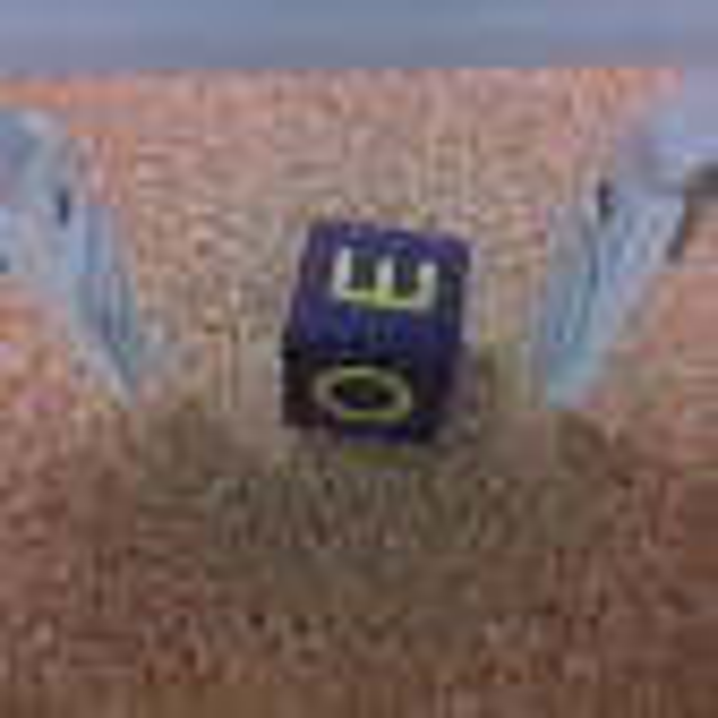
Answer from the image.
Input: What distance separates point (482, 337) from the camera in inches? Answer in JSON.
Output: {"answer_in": 8.8}
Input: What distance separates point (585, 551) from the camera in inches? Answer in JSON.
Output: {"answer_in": 7.5}
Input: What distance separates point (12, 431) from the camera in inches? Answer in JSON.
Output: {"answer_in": 7.8}
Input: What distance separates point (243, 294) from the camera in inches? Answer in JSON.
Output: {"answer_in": 9.0}
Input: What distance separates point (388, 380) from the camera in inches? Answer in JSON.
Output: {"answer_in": 7.3}
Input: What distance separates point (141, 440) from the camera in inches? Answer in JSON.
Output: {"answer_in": 7.9}
